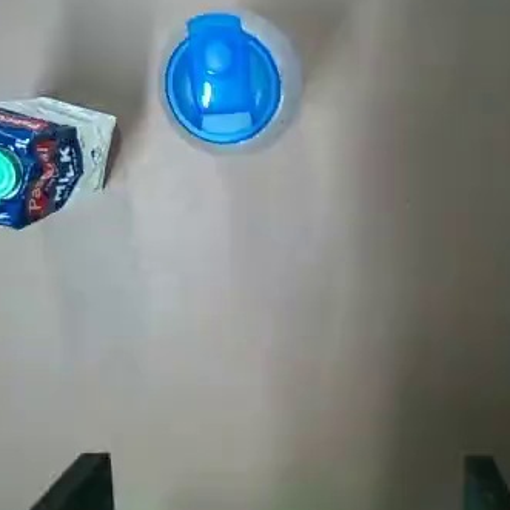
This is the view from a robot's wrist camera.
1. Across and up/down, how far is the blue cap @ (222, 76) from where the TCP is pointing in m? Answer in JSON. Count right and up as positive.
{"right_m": -0.047, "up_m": 0.131}
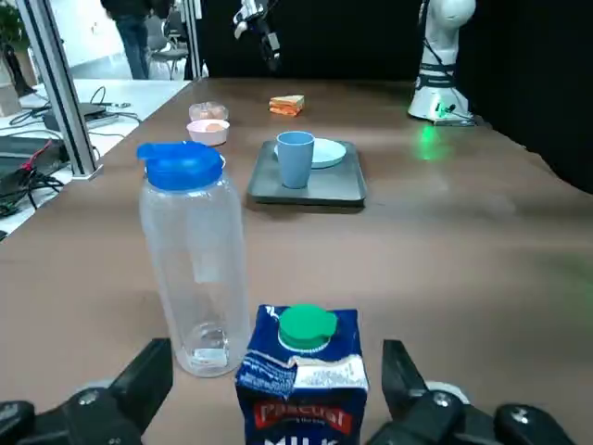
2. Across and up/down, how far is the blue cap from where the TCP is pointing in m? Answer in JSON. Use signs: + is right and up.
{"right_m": -0.088, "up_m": 0.082}
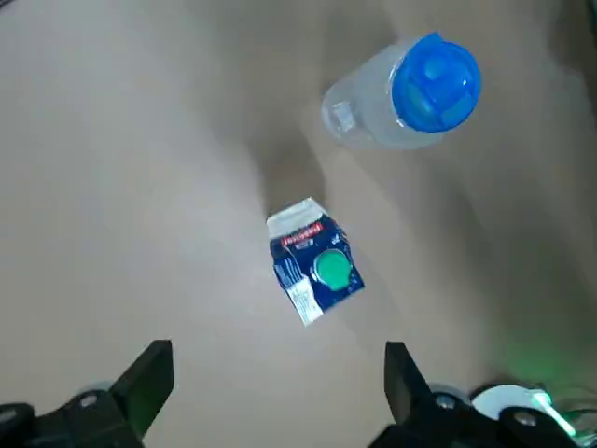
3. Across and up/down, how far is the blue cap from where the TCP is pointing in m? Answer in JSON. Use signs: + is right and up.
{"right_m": 0.102, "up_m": 0.138}
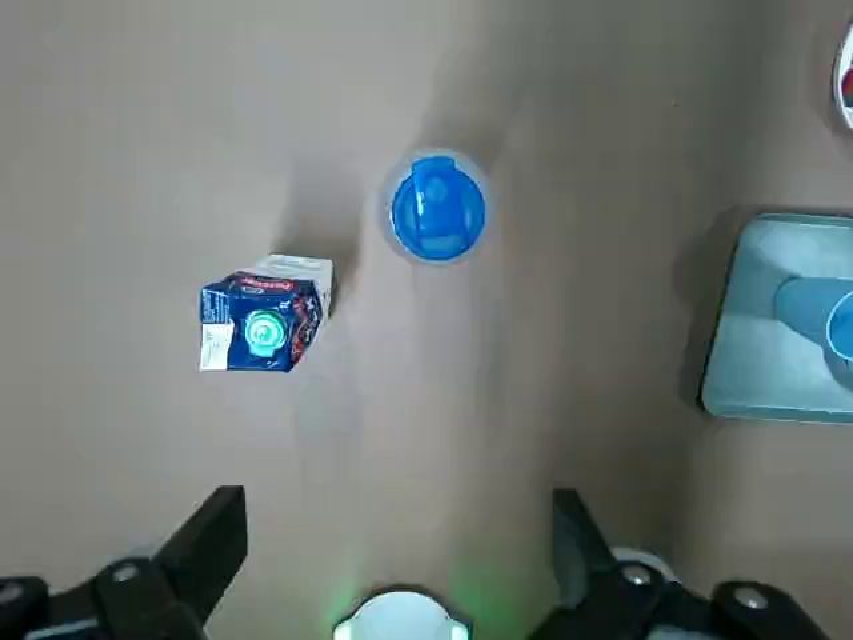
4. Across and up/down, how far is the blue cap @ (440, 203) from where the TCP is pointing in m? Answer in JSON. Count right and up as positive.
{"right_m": 0.012, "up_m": 0.107}
